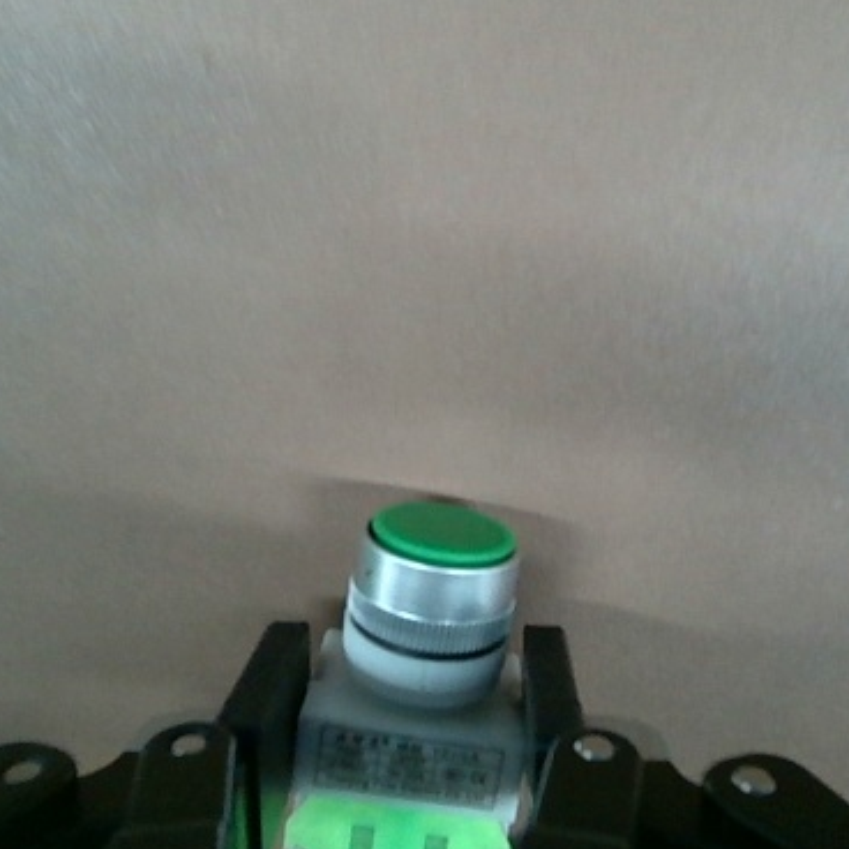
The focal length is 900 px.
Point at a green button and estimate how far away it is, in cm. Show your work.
Location: (446, 536)
Edges: (371, 526), (516, 544)
Apparent size = sqrt((516 - 371)**2 + (544 - 526)**2) = 146 px
Real size ~ 2.4 cm
Depth = focal length * real size / apparent size = 900 * 2.4 / 146 = 14.8 cm
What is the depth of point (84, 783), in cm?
11.6
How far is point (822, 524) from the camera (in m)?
0.167
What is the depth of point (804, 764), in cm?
17.6
